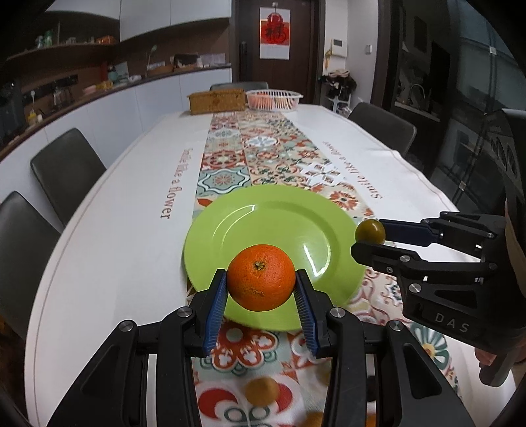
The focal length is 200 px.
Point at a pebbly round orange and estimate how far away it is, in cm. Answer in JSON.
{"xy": [260, 277], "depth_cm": 9.9}
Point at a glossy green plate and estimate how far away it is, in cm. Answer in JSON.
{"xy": [230, 230], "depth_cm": 26.4}
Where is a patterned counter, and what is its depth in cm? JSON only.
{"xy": [108, 236], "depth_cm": 26.1}
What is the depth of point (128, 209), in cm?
30.9
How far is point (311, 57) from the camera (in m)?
1.66
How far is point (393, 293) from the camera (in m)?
0.20
